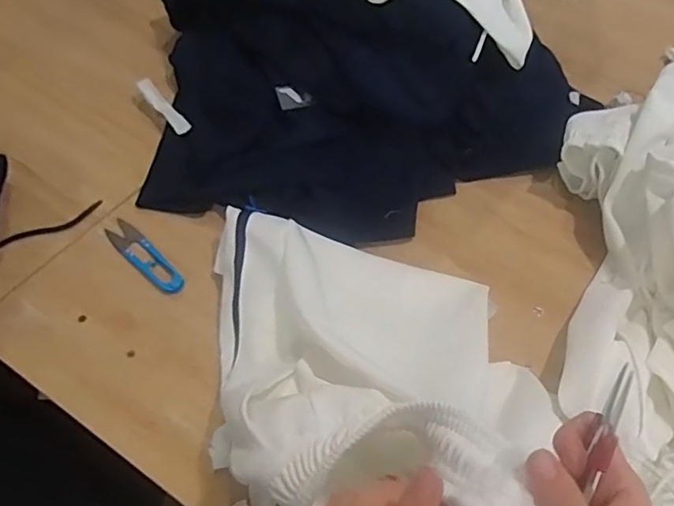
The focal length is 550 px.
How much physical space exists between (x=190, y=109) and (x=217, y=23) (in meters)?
0.104

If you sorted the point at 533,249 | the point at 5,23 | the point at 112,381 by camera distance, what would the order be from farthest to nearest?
the point at 5,23
the point at 533,249
the point at 112,381

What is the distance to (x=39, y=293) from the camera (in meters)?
0.609

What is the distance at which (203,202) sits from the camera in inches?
25.84

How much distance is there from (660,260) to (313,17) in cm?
46.1

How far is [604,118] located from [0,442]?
28.46 inches

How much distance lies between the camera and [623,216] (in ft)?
1.852

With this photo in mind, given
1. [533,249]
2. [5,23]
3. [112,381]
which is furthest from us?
[5,23]

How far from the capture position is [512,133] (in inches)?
26.50

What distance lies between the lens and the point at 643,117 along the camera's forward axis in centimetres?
56.2

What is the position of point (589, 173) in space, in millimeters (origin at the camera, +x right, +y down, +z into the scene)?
(287, -89, 593)

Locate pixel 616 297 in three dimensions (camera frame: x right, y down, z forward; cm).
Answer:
(29.0, 4.6, 53.3)

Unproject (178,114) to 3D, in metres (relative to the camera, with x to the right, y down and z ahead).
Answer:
(-0.184, -0.165, 0.720)

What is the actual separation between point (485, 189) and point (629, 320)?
0.231 m

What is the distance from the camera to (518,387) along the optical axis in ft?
1.527

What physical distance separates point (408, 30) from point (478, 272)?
274 millimetres

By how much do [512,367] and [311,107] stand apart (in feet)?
1.203

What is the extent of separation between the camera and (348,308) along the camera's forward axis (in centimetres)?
51.3

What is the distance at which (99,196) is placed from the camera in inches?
27.21

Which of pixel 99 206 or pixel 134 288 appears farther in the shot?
pixel 99 206

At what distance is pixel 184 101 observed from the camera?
72.6 cm

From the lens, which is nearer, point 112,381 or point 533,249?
point 112,381
